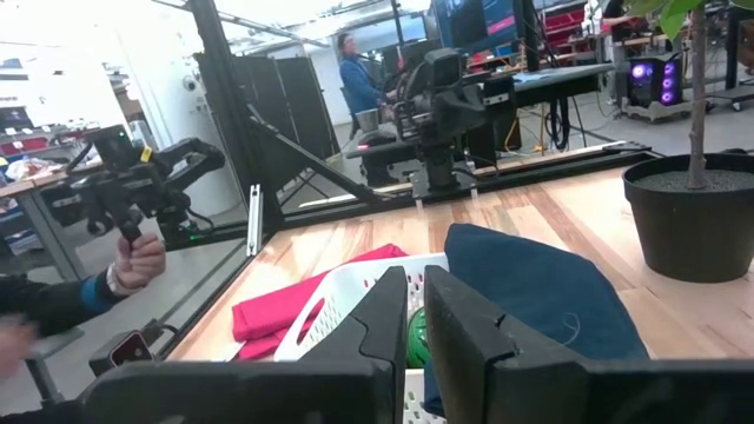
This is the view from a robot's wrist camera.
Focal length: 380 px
(1) Need the left-right offset of the black pot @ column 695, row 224 wrt the fingertips. Use m.
Solution: right by 0.275
(2) At what distance from the camera does the black pot appear? Use m. Just the number.
Solution: 0.341
